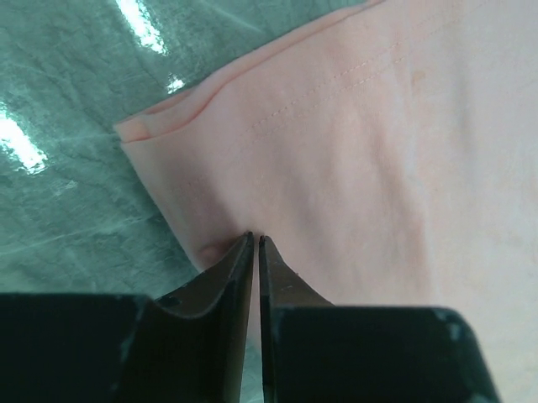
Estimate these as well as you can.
What is the remaining forward travel for the fingers to reach the pink cloth at x=368, y=140?
A. 0.09 meters
B. 0.13 meters
C. 0.06 meters
D. 0.04 meters
Answer: D
how much left or right till im lined up with the pink cloth at x=368, y=140
A. right: 0.05 meters
B. left: 0.05 meters
Answer: A
